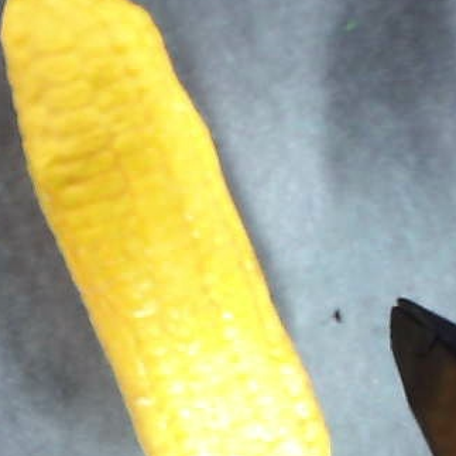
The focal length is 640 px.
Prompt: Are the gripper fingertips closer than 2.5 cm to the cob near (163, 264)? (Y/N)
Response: Y

